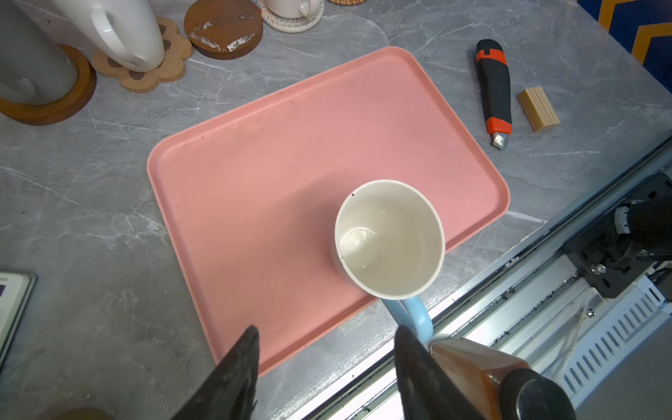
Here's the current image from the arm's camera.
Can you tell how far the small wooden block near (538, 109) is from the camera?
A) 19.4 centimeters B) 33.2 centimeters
B
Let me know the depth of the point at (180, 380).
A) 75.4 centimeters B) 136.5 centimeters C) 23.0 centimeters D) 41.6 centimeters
C
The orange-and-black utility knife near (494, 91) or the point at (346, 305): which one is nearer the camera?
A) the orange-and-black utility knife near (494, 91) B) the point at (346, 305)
B
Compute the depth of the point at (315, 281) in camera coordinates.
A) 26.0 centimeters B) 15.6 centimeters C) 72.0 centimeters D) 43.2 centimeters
A
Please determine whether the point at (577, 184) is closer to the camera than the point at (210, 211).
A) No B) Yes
A
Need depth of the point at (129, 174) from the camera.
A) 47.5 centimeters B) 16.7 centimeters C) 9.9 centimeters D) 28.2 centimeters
D
